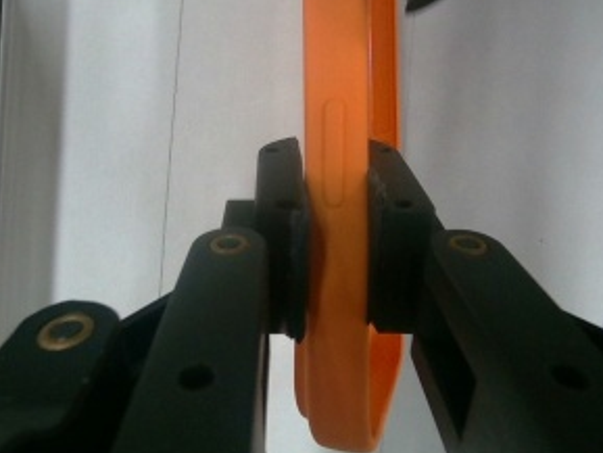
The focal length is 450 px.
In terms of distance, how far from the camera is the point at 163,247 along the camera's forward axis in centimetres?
18.0

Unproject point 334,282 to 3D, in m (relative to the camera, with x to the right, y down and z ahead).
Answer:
(0.005, 0.009, 0.071)

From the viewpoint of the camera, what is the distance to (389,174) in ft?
0.24

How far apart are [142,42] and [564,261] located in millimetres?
188

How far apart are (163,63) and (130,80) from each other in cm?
1.5

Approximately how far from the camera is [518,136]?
179 mm

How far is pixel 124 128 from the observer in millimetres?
179

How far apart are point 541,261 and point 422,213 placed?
0.14 m

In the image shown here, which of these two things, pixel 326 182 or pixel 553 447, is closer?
pixel 553 447

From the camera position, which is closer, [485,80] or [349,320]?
[349,320]

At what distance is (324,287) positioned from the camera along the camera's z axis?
7.1 centimetres

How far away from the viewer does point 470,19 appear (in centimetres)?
17.8

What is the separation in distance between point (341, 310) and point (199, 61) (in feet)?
0.46

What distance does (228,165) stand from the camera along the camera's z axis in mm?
179

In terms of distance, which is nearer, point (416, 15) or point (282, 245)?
point (282, 245)

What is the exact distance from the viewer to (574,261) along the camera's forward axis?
0.18m

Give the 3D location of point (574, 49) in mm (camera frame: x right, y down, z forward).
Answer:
(108, -70, 178)

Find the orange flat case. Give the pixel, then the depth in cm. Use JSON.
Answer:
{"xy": [341, 176], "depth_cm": 7.2}
